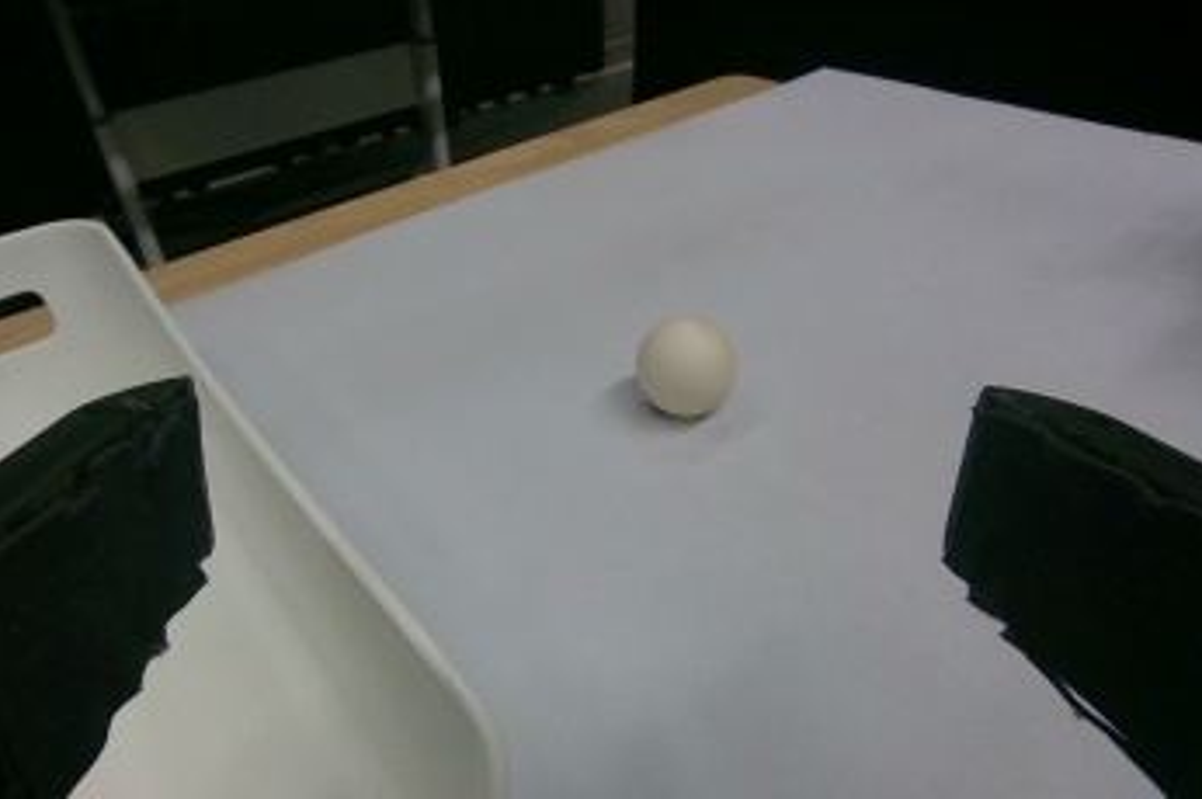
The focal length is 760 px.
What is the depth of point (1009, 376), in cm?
32.0
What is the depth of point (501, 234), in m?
0.46
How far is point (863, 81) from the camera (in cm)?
64.2
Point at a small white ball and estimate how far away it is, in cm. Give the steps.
Location: (689, 356)
Edge pixels: (637, 366), (734, 366)
Size in pixels = 734 − 637 = 97 px
Actual size ≈ 3.8 cm
Depth = focal length × actual size ÷ size in pixels = 760 × 3.8 ÷ 97 = 29.8 cm
